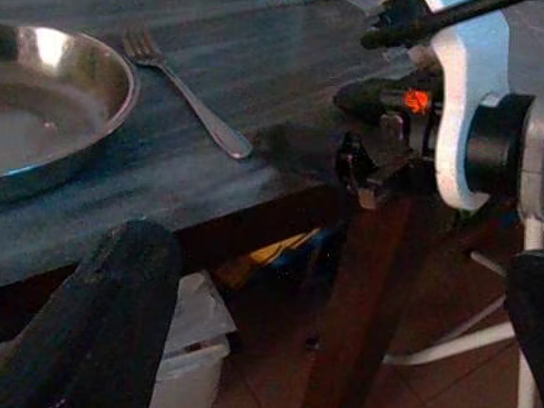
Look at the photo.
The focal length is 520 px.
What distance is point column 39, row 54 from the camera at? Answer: 32.6 cm
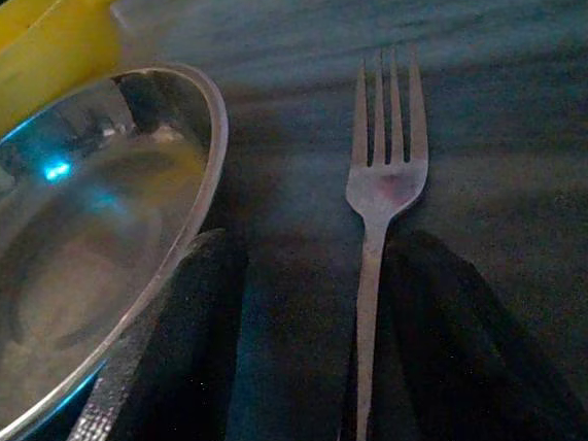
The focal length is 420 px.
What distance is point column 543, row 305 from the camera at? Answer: 8.5 cm
